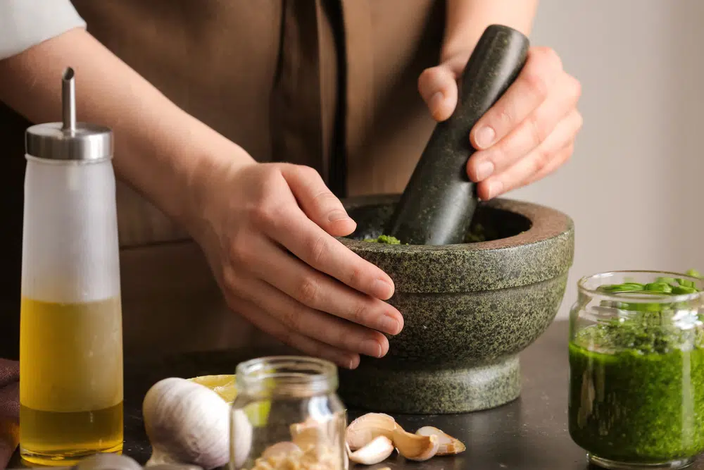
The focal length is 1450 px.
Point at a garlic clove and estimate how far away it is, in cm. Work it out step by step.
Pixel: (369, 429)
Endpoints: (346, 439), (395, 420)
Size in the image = sqrt((395 - 346)**2 + (439 - 420)**2) = 53 px
Real size ~ 3.2 cm
Depth = focal length * real size / size in the image = 1450 * 3.2 / 53 = 87.5 cm
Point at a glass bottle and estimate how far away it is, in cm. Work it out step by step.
Pixel: (70, 294)
Endpoints: (70, 71), (70, 463)
Size in the image = 463 - 71 = 392 px
Real size ~ 22.0 cm
Depth = focal length * real size / size in the image = 1450 * 22.0 / 392 = 81.4 cm
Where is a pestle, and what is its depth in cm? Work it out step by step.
Pixel: (451, 147)
Endpoints: (415, 242), (508, 29)
Size in the image = sqrt((508 - 415)**2 + (242 - 29)**2) = 232 px
Real size ~ 16.4 cm
Depth = focal length * real size / size in the image = 1450 * 16.4 / 232 = 102.5 cm
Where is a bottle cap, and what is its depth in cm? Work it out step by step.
Pixel: (69, 133)
Endpoints: (32, 125), (112, 156)
Size in the image = sqrt((112 - 32)**2 + (156 - 125)**2) = 86 px
Real size ~ 4.7 cm
Depth = focal length * real size / size in the image = 1450 * 4.7 / 86 = 79.2 cm
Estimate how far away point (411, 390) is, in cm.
94.3
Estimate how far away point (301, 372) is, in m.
0.798
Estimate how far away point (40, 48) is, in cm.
97.3
